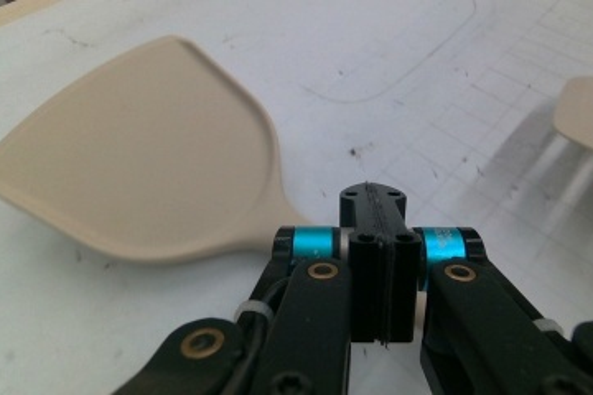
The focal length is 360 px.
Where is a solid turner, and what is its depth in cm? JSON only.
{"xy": [139, 162], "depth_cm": 14.2}
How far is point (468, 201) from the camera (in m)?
0.156
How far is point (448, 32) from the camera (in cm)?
22.2
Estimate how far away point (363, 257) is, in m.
0.072
